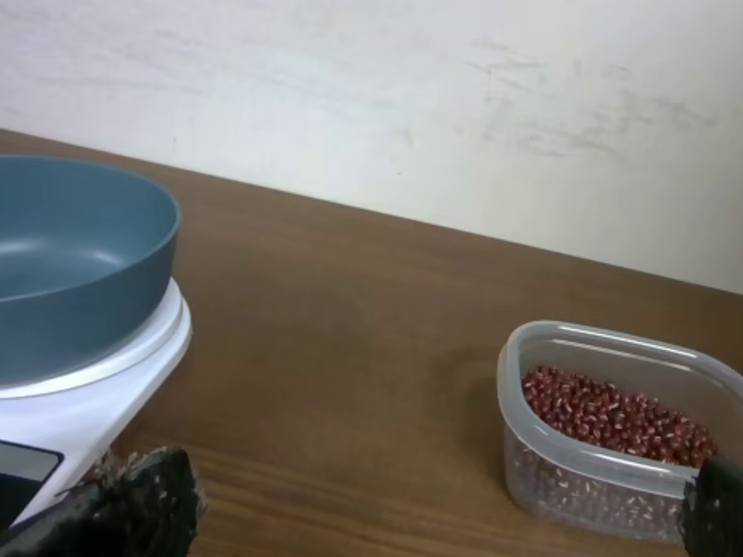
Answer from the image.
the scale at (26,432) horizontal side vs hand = left
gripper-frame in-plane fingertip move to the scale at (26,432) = 20.5 cm left / 9.7 cm down
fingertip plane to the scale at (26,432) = 12.5 cm
